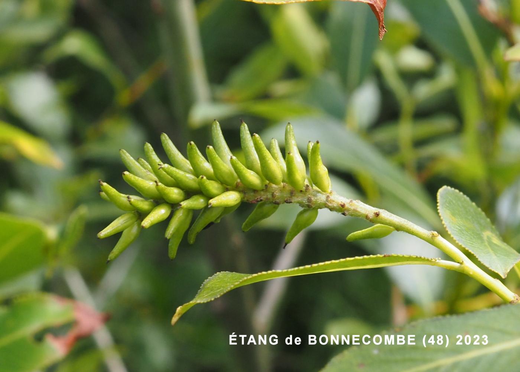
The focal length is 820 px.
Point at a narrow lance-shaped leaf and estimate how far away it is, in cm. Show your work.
Pixel: (330, 266)
Opposite edges: (178, 308), (444, 262)
Apparent size = √((444 − 178)² + (308 − 262)²) = 270 px
Physical size ≈ 3.8 cm
Depth = focal length × physical size / apparent size = 820 × 3.8 / 270 = 11.5 cm
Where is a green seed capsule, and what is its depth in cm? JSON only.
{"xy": [249, 150], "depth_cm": 11.9}
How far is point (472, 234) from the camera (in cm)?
12.3
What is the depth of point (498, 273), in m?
0.116
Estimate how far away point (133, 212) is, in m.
0.117
